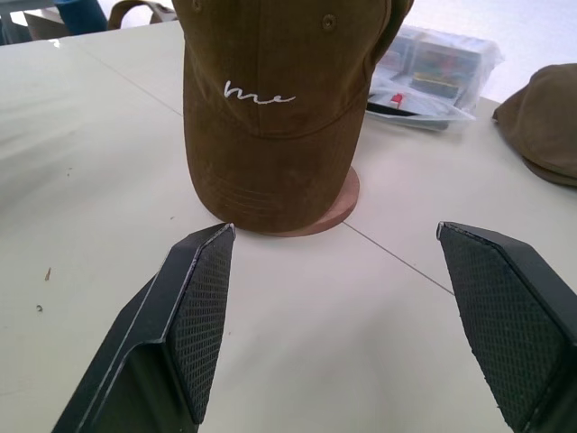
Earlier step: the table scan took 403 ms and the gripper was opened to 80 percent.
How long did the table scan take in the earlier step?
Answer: It took 403 ms.
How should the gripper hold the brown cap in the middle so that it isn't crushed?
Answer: Gently, with a light squeeze.
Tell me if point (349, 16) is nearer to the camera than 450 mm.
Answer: Yes.
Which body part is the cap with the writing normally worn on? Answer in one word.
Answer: Head
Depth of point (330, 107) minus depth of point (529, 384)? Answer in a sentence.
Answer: Point (330, 107) is 169 mm farther back.
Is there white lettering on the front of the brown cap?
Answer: Yes, there is white script lettering on it.
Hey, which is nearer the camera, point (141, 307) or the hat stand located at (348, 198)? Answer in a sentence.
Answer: I'd say point (141, 307).
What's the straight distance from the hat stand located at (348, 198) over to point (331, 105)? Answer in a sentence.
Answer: It's about 123 mm.
